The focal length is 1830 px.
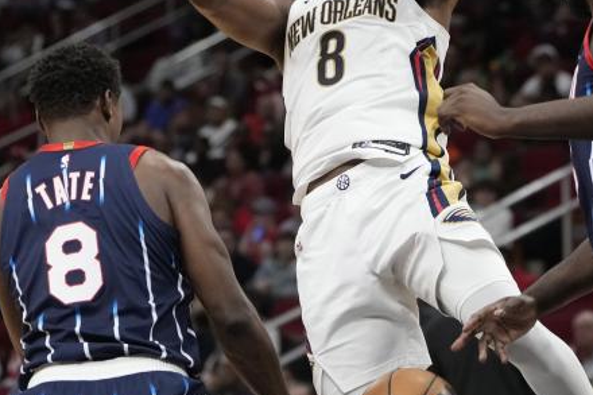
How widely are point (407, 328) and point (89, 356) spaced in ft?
4.06

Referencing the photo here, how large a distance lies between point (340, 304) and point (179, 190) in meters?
0.86

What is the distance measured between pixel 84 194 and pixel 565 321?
9714mm

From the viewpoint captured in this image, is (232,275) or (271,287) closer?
(232,275)

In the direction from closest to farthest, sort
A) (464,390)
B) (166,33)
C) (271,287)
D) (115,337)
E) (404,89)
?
(115,337)
(404,89)
(464,390)
(271,287)
(166,33)

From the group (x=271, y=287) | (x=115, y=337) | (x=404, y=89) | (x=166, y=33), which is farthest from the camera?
(x=166, y=33)

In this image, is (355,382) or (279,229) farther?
(279,229)

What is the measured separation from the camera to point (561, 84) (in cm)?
1628

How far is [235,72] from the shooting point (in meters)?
19.5

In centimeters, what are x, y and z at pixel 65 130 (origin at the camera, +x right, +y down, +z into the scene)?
(-67, -20, 538)

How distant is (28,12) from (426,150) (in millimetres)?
18223

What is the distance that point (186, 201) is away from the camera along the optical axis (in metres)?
5.15

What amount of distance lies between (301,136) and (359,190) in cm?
36

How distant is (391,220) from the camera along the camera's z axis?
18.9 ft

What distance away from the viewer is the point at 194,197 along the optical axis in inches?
203

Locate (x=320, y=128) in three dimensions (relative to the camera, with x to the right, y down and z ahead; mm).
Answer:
(77, -224, 5989)

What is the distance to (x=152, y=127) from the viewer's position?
1933 cm

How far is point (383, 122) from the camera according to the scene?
5.92 m

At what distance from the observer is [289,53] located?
6260 millimetres

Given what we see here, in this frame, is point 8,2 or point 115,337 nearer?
point 115,337

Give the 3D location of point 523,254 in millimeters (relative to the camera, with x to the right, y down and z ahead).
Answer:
(1862, 465, 14986)

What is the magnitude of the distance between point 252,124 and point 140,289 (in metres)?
13.2

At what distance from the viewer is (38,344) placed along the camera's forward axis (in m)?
5.17
